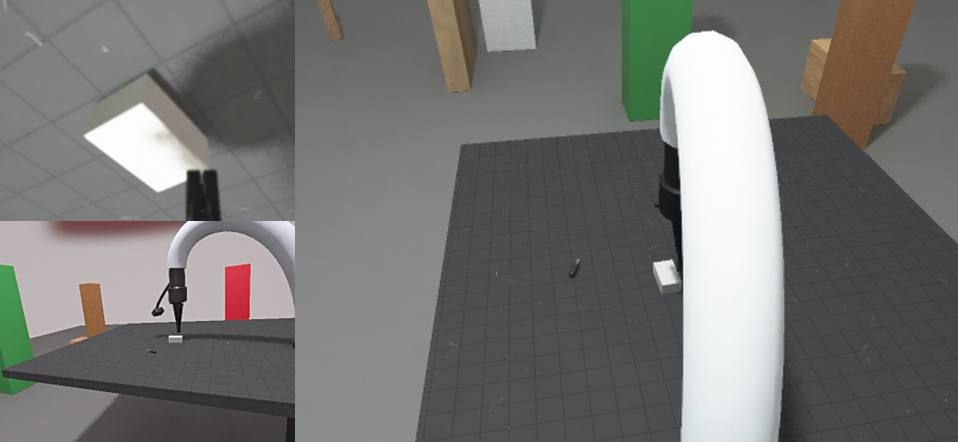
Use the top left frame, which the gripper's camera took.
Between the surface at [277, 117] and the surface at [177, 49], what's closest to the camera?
The surface at [177, 49]
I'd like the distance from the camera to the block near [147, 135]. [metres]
0.125 m
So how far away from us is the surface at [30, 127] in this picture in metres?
0.161 m
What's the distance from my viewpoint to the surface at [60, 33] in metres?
0.122 m
